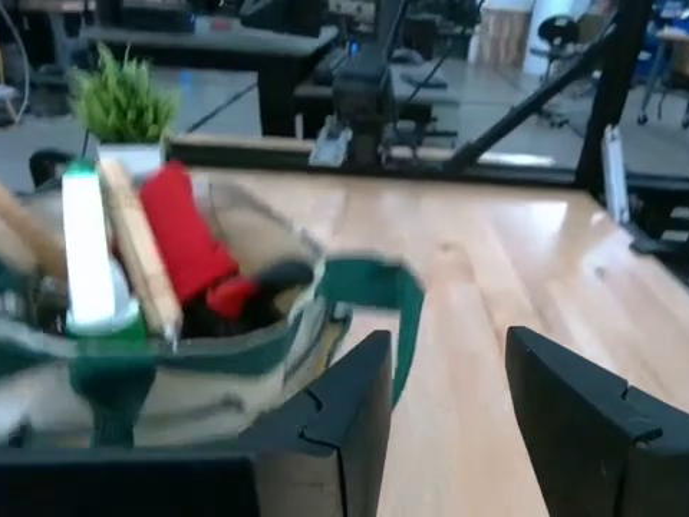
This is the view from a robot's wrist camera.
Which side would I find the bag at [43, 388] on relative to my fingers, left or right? left
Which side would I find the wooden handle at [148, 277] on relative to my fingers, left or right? left
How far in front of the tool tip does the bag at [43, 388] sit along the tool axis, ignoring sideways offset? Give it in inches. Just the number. 1.4
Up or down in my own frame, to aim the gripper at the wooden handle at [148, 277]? down
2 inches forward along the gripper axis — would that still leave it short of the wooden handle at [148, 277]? Yes
